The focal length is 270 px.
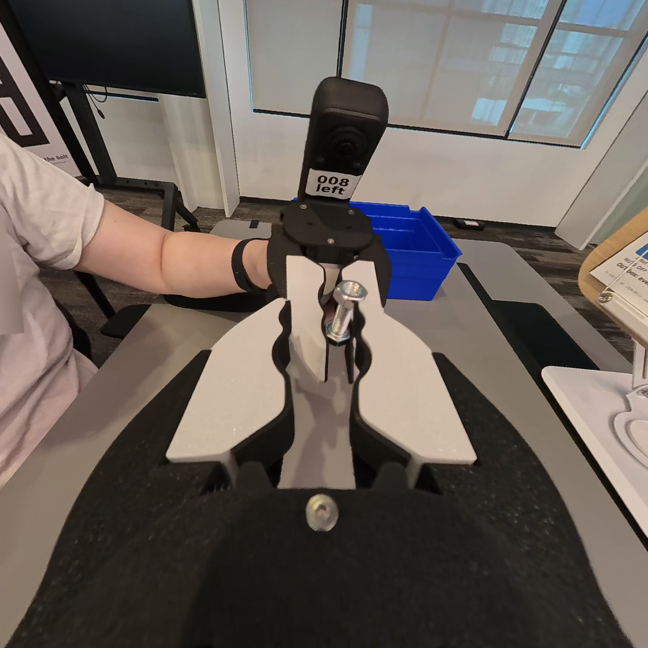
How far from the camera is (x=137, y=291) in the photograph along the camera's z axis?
1.61m

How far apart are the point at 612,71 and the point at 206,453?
3.75 m

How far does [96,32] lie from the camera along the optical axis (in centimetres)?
110.7

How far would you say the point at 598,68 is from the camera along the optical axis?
216.3cm

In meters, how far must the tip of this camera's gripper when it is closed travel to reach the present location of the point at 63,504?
0.29

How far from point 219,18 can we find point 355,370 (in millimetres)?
2934

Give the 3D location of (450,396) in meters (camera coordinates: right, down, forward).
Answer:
(0.036, 0.020, 0.077)

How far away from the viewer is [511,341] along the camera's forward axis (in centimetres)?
43.6

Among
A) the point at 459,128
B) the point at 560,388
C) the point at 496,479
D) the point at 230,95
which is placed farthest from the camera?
the point at 459,128

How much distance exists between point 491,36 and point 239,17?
1877 millimetres

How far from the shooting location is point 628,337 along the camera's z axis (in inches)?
65.69

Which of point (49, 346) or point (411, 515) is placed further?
point (49, 346)

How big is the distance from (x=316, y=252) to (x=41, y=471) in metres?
0.32

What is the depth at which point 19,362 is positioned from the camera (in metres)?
0.29

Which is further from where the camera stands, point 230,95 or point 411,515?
point 230,95

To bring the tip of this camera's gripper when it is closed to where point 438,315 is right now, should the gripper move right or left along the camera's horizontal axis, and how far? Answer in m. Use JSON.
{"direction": "right", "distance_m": 0.200}

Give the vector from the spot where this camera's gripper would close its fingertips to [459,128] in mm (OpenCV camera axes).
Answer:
(1213, -1736, 2284)

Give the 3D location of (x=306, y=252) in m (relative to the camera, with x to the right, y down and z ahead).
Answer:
(-0.014, -0.056, 0.212)

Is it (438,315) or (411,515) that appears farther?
(438,315)

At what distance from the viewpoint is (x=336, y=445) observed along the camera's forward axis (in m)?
0.29

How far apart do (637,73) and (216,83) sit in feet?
10.62

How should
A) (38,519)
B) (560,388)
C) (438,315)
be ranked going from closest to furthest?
(38,519)
(560,388)
(438,315)

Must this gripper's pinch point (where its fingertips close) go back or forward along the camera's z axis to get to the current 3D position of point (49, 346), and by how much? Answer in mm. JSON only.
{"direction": "forward", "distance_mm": 173}

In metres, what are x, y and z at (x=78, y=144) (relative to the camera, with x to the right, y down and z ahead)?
(-0.535, -0.391, 0.592)

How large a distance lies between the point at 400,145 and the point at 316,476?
290.1 cm

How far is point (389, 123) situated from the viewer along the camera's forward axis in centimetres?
241.2

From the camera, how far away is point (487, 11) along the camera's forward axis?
1980 millimetres
